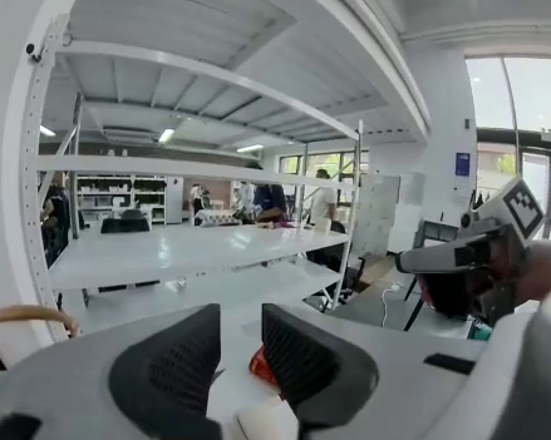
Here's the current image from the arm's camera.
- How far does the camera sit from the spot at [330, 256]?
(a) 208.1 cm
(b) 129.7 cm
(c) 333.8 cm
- (a) 208.1 cm
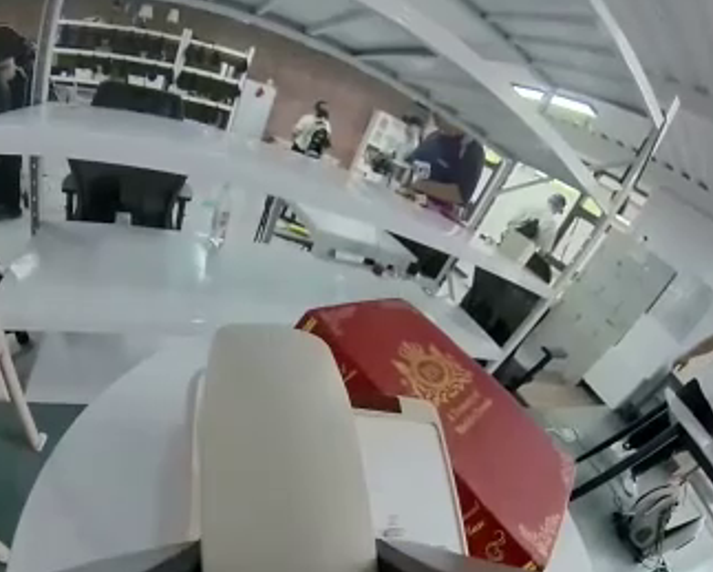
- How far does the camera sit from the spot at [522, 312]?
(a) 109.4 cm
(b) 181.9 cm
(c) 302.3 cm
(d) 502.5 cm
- (b) 181.9 cm
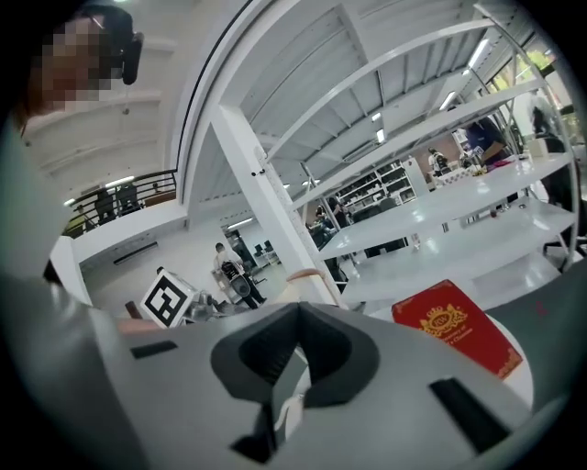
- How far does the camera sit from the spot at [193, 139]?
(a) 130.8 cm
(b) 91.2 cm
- (a) 130.8 cm
